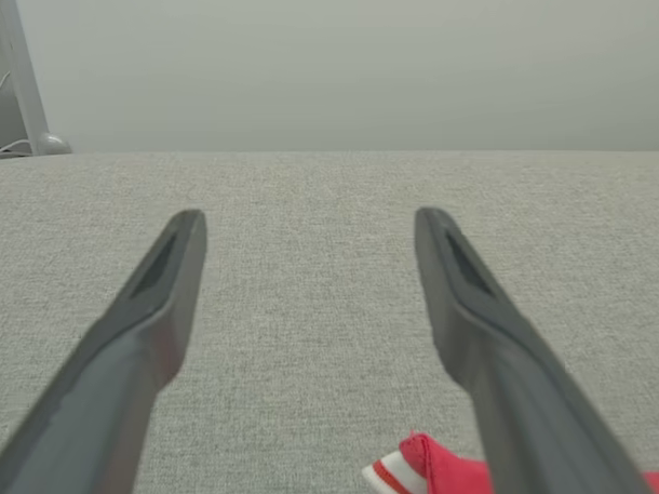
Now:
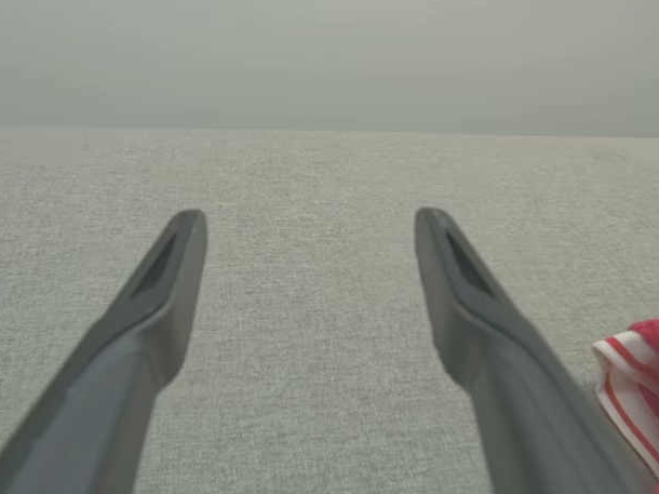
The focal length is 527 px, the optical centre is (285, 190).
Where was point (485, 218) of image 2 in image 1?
[642, 250]
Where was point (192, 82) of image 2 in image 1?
[298, 99]
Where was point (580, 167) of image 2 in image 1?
out of view
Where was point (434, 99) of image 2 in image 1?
[546, 110]
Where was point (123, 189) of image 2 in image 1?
[268, 219]
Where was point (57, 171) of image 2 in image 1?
[202, 200]
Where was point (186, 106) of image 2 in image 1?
[291, 122]
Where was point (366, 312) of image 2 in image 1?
hidden
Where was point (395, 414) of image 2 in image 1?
hidden
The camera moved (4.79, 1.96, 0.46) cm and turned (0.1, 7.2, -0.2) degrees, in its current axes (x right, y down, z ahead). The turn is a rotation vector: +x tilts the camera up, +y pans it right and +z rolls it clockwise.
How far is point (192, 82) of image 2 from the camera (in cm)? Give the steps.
Match in image 1: (298, 99)
Lens distortion: small
Corrected for the turn = (298, 99) rotated by (-0.1, -7.2, 0.2) degrees = (232, 99)
Shift in x = 232 - 192 = 40 px
Pixels from centre = 232 - 285 = -53 px
Depth = (focal length · move right - pixels from centre · move ahead) / shift = (527 · 4.79 - (-53) · 0.46) / 40 = (2524.33 - (-24.38)) / 40 = 2548.71 / 40 = 63.7 cm
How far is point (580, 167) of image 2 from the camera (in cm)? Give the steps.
Match in image 1: out of view, so can't triangulate
Estimated depth ≈ 42.2 cm
